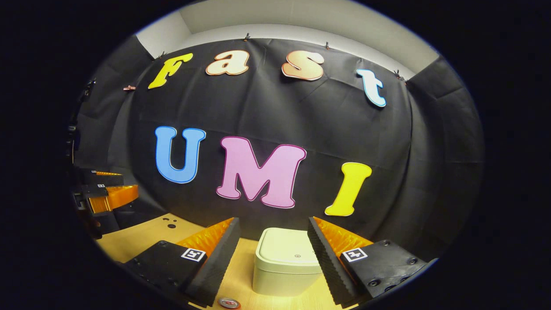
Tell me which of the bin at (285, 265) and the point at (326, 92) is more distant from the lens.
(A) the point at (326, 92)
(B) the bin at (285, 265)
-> A
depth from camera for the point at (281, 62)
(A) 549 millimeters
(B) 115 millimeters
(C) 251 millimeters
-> A
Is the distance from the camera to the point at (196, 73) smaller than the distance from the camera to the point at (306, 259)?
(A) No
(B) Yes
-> A
